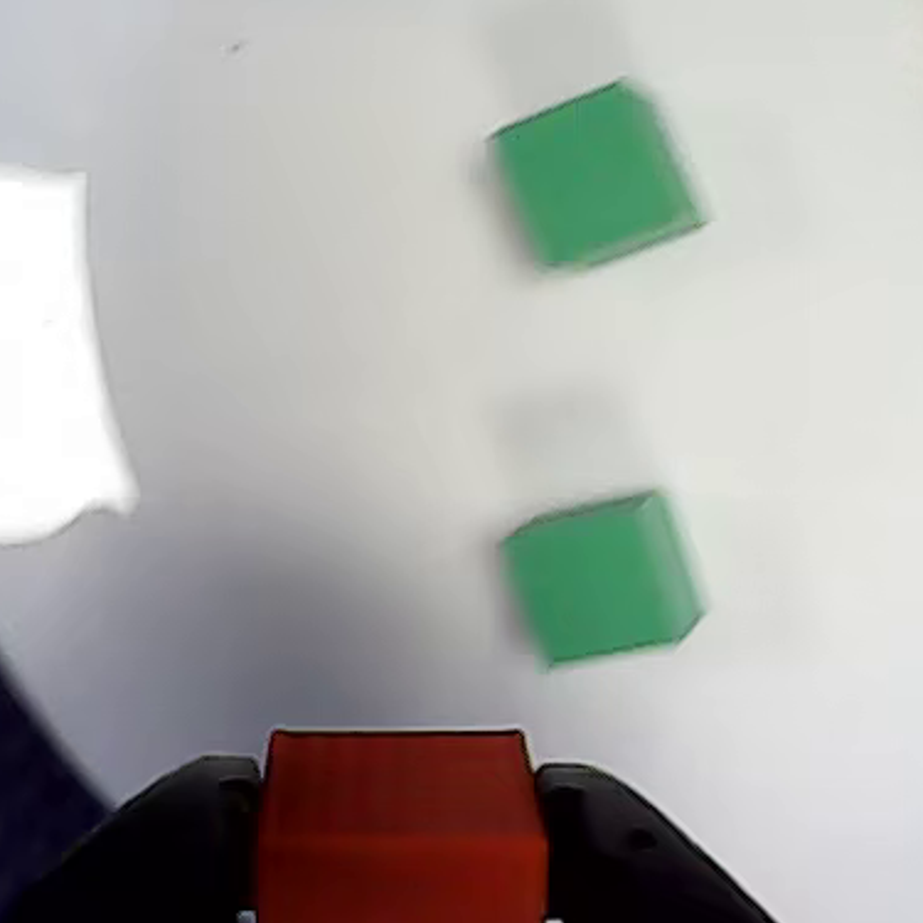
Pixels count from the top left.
How much is the width of the green cube @ (599, 579)? In centimetres, please. Answer in a sentence. -> To grasp the green cube @ (599, 579), the gripper must open about 2.6 centimetres.
Tell me the distance from the viewpoint to the green cube @ (599, 579). In centimetres, please. Answer in a sentence. -> The green cube @ (599, 579) lies at roughly 20.1 centimetres from the camera.
